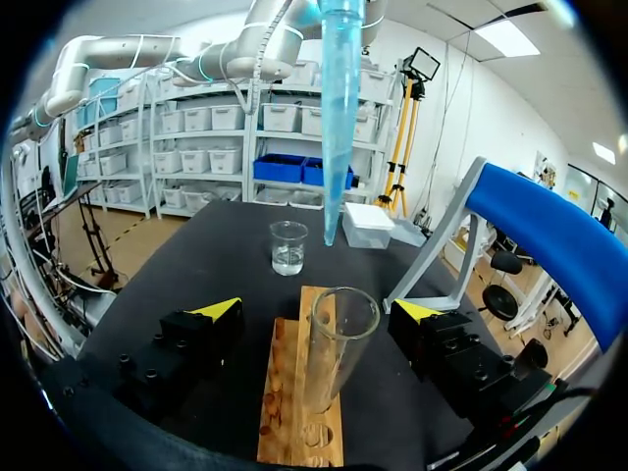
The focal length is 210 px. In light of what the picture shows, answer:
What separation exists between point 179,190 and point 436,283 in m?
2.302

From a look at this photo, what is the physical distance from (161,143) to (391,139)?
261.2 cm

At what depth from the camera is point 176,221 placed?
1917 millimetres

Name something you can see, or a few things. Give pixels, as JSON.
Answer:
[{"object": "test tube", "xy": [336, 354]}]

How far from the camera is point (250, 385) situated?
0.597 feet

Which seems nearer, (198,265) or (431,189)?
(198,265)

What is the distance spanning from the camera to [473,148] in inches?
80.96

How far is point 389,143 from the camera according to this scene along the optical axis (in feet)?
5.103

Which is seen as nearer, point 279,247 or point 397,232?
point 279,247

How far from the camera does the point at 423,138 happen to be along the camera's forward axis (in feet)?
6.664

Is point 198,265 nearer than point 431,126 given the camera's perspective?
Yes

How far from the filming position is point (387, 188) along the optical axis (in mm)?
1668

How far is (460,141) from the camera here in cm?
203.2

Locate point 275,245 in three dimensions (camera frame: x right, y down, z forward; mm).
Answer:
(-74, 28, 348)

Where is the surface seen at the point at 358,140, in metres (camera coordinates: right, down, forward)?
(0.330, -0.726, 1.567)

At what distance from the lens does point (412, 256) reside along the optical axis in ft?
1.561

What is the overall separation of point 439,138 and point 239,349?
2684mm

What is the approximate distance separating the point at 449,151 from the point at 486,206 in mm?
2599
